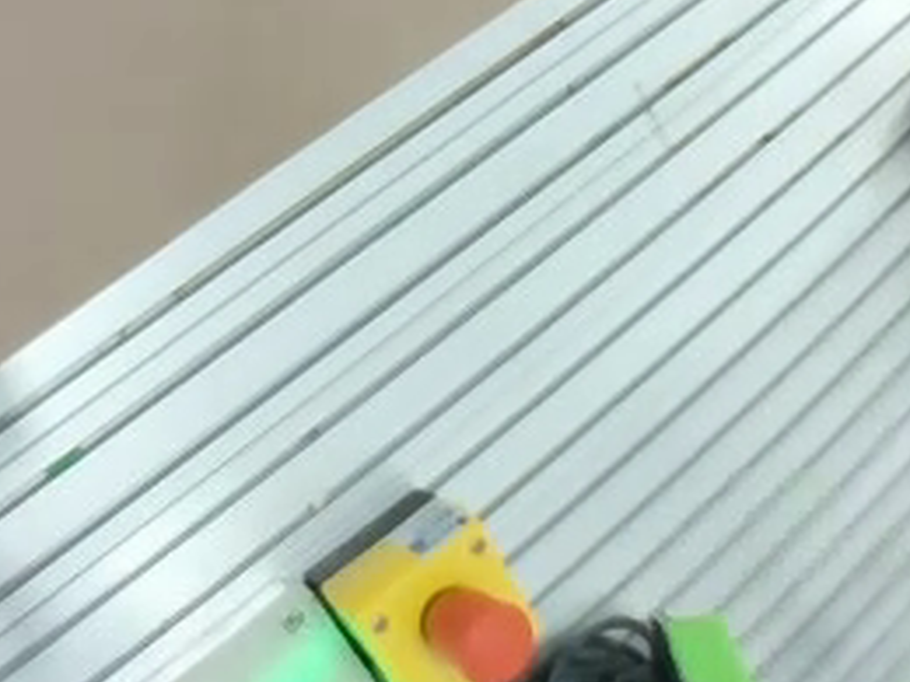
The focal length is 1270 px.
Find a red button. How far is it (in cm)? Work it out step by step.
Pixel: (484, 634)
Edge pixels: (438, 593), (526, 672)
Span in the image = √((526 − 438)² + (672 − 593)²) = 118 px
True span ≈ 5.2 cm
Depth = focal length × true span ÷ span in the image = 1270 × 5.2 ÷ 118 = 56.0 cm
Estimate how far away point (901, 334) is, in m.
0.735
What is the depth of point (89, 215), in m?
0.396
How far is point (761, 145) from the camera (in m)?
0.674
